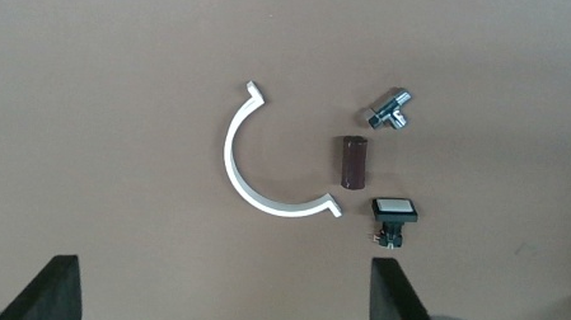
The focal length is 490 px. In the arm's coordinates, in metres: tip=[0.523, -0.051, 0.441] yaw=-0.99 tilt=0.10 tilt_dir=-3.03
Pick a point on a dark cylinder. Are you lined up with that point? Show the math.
Dark cylinder: pixel (355, 145)
Spot straight below the gripper: (264, 85)
Error right in the picture ~ 0.108 m
Error up in the picture ~ -0.069 m
Picture right, in the arm's axes = (cos(yaw), sin(yaw)) = (cos(-0.99), sin(-0.99)) = (0.549, -0.836)
Picture up, in the arm's axes = (-sin(yaw), cos(yaw)) = (0.836, 0.549)
Move = error right * picture right + error up * picture up = 0.108 * (0.549, -0.836) + (-0.069) * (0.836, 0.549) = (0.002, -0.128) m
Goal = tip + move = (0.523, -0.051) + (0.002, -0.128) = (0.525, -0.179) m
Length of the move = sqrt(0.002**2 + (-0.128)**2) = 0.128 m
Lined up (within 0.02 m)? 0.128 >= 0.02, so no
